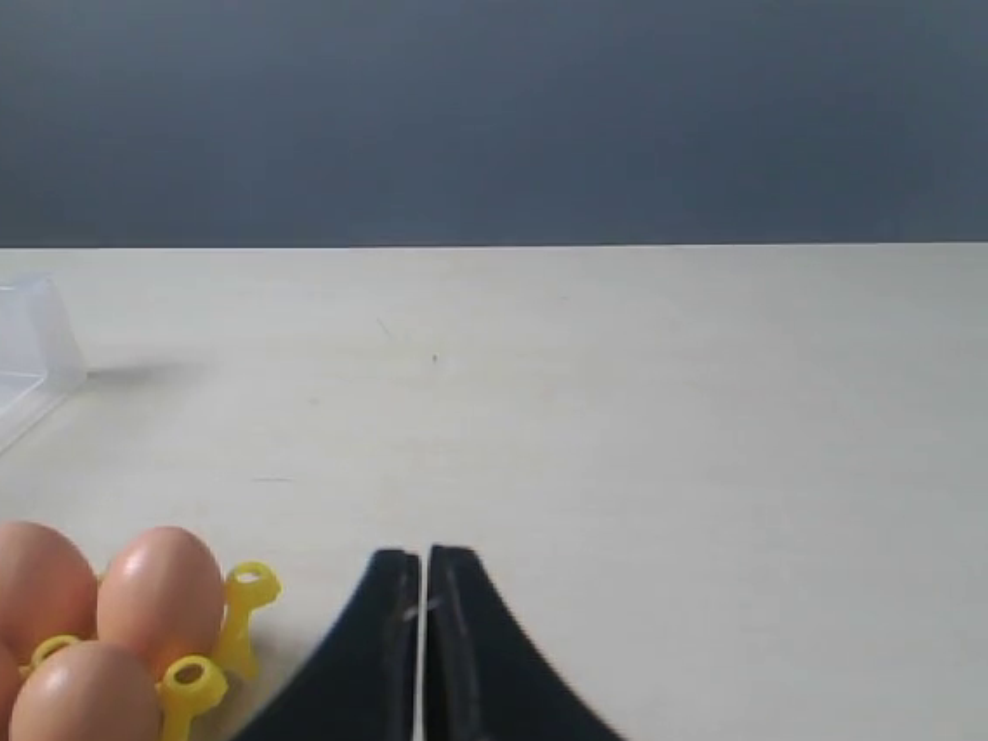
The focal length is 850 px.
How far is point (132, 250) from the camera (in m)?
0.683
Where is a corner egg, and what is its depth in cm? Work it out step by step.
Location: (160, 603)
Edges: (111, 562), (217, 635)
Apparent size = sqrt((217 - 111)**2 + (635 - 562)**2) = 129 px
Real size ~ 4.4 cm
Depth = focal length * real size / apparent size = 850 * 4.4 / 129 = 29.0 cm
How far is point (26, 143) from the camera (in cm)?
91.0
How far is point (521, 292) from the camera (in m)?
0.579
